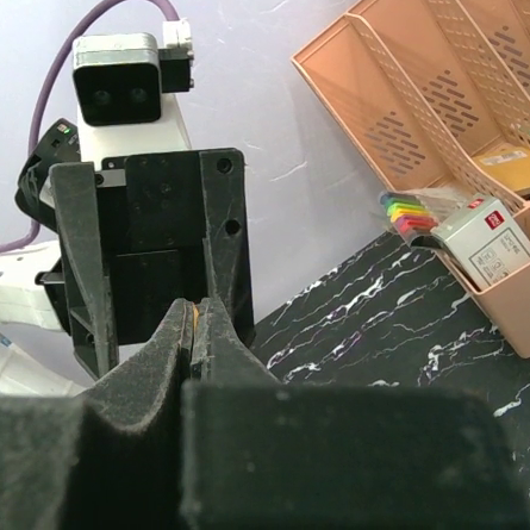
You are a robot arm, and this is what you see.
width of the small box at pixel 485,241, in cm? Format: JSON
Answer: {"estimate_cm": 6}
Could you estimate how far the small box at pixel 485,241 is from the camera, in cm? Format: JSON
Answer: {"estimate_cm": 42}
